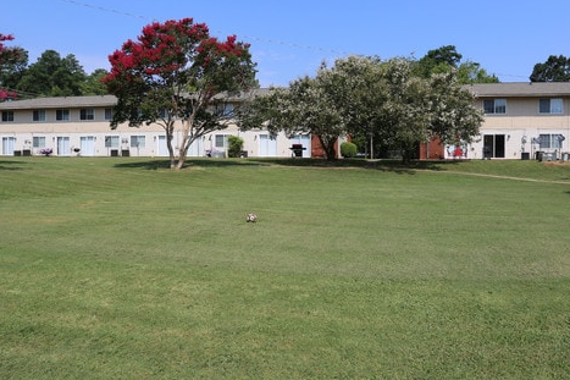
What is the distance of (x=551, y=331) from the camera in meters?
4.94

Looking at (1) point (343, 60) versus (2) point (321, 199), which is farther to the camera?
(1) point (343, 60)

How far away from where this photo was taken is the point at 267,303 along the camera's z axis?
5819 mm

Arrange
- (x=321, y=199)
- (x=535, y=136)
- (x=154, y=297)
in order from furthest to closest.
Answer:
1. (x=535, y=136)
2. (x=321, y=199)
3. (x=154, y=297)

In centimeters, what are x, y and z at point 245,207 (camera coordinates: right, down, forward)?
(-108, 47, 1511)

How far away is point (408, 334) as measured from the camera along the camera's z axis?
4.93 meters

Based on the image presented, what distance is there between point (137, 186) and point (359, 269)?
57.4ft

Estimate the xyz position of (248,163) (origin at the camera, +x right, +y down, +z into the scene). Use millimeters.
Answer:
(-2556, -1902, 38035)

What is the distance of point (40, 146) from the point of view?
57331 mm

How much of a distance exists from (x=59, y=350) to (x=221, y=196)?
14507 mm

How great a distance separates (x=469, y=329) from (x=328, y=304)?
1471 mm

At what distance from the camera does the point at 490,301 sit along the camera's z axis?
5856mm

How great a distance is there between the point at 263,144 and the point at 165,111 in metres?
17.5

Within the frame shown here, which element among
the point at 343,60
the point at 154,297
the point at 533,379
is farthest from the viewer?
the point at 343,60

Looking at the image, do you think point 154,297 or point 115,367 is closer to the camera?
point 115,367

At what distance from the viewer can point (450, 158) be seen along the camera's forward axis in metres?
45.5

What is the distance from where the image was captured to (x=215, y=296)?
20.0 ft

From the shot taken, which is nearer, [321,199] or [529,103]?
[321,199]

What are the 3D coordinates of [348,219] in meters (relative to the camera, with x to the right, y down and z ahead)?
(1.49, 0.68, 12.54)

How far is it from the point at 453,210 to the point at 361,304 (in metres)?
9.69

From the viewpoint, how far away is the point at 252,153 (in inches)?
2030

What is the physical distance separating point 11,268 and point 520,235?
863 cm

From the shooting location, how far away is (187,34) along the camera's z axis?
30.6 m
